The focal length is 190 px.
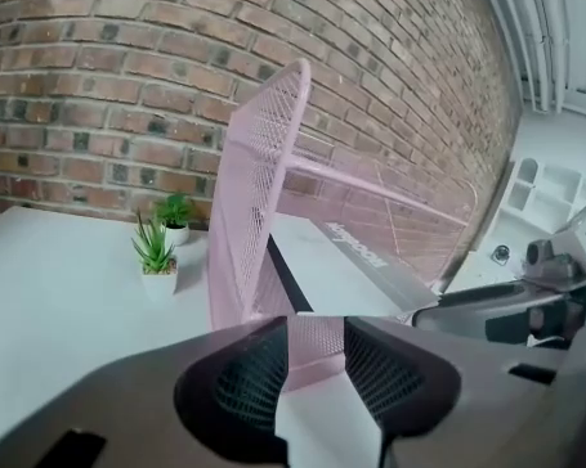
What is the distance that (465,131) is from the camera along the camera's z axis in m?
0.729

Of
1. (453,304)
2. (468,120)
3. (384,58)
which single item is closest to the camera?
(453,304)

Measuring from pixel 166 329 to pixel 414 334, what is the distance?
274 millimetres

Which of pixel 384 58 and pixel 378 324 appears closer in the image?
pixel 378 324

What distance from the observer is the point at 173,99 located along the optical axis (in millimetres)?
314

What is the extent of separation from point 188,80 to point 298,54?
0.252m

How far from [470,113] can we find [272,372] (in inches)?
52.42

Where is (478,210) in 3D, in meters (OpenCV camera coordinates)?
(1.675, -0.200, 1.306)

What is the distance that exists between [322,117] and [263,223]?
0.478m

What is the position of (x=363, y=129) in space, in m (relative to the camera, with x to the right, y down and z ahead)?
(0.210, -0.318, 0.513)

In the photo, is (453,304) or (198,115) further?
(198,115)

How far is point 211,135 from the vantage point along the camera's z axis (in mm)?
381

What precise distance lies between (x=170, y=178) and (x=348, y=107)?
487mm

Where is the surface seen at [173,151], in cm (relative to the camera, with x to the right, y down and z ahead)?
(-25.9, -17.4, 36.4)

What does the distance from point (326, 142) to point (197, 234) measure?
407 mm

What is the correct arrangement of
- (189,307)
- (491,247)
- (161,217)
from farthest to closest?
(491,247)
(161,217)
(189,307)

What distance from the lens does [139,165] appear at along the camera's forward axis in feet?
1.141

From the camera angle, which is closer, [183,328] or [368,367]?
[368,367]

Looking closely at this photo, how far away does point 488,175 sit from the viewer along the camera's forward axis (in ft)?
3.681

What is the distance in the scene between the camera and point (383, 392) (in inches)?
2.46

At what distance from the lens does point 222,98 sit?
350 millimetres

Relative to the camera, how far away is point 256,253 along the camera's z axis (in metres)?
0.096

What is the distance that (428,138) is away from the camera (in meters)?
0.637
